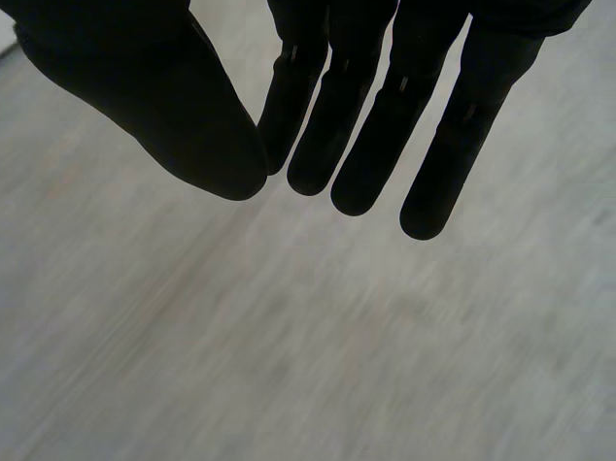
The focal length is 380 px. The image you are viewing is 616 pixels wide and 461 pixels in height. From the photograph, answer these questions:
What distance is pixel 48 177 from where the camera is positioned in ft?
2.015

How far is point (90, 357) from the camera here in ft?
1.649

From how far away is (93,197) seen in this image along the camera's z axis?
23.53 inches

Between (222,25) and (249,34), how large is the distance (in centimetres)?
5.9

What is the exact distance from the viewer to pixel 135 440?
0.464 metres

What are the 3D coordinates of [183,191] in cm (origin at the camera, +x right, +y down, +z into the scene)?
(-19.6, -6.1, 59.9)

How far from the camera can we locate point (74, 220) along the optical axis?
22.91 inches

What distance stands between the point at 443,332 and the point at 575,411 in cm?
17.7

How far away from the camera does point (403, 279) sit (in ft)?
1.765

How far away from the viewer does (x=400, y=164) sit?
0.614 m

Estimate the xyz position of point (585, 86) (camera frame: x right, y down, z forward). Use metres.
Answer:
(0.482, -0.250, 0.660)

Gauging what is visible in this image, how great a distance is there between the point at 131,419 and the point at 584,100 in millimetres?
848

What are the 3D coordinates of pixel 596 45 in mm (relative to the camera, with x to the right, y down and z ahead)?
(528, -340, 697)

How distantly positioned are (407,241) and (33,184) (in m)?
0.598

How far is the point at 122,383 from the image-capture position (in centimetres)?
48.9

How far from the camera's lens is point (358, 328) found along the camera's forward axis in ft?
1.685

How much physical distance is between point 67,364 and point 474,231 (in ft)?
1.945

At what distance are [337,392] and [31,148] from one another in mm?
631
